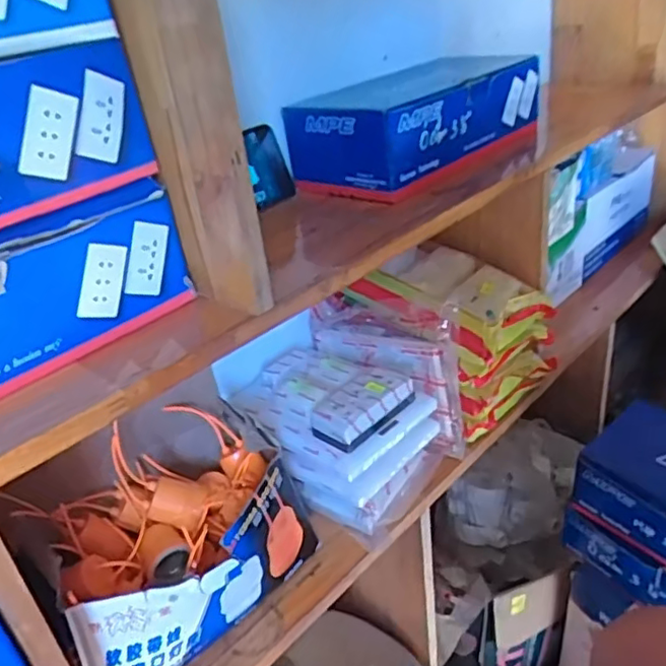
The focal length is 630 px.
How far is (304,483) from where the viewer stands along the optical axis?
655 millimetres

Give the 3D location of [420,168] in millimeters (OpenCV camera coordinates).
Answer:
(87, -163, 621)

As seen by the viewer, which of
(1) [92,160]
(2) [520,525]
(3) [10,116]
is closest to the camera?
(3) [10,116]

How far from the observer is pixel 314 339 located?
75.2 cm

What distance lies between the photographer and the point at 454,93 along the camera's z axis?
2.052ft

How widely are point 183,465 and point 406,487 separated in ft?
0.76

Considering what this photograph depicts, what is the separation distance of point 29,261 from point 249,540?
29.0 centimetres

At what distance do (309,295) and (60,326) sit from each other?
6.63 inches

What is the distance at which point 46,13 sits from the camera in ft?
1.11

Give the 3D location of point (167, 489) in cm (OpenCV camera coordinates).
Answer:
(-14.8, 14.0, 56.3)

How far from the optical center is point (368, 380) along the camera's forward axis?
643 mm

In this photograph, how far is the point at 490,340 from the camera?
679mm

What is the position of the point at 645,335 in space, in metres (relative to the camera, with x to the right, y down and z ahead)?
(0.635, 0.005, 1.281)

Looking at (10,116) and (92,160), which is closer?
(10,116)

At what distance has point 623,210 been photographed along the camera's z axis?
1.14 meters

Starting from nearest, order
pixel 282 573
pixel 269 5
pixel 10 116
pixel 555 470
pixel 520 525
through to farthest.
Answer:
pixel 10 116, pixel 282 573, pixel 269 5, pixel 520 525, pixel 555 470

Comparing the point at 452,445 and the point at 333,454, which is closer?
the point at 333,454

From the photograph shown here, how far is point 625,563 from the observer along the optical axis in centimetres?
73.1

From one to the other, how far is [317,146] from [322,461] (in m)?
0.31

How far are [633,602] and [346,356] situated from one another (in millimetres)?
445

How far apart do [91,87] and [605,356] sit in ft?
2.98

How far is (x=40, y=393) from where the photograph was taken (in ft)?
1.22
